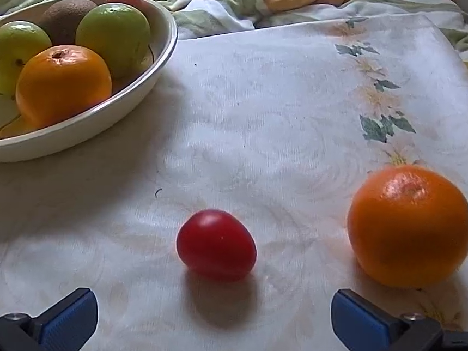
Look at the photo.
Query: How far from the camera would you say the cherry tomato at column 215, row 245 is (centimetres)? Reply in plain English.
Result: The cherry tomato at column 215, row 245 has a depth from the camera of 16.5 cm.
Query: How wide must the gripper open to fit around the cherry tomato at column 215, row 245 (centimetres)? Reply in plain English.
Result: From the image, the width of the cherry tomato at column 215, row 245 is estimated at 3.5 cm.
